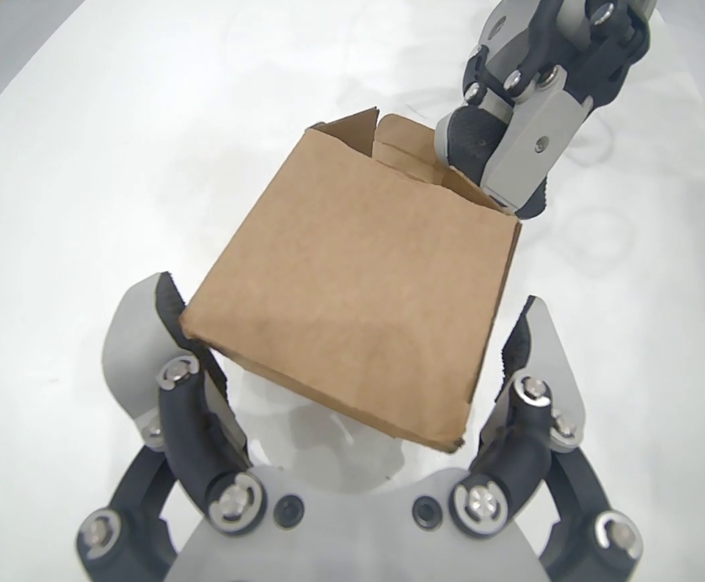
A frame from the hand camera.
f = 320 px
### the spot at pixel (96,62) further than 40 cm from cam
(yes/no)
no

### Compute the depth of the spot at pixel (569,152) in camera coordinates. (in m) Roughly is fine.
Its depth is about 0.24 m.

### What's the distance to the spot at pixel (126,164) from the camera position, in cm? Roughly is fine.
Estimated at 19 cm.

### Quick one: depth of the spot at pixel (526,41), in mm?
Its depth is about 123 mm.

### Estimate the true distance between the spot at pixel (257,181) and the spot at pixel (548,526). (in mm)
Just about 239 mm.

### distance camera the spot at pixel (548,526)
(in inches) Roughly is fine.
Looks like 6 in.

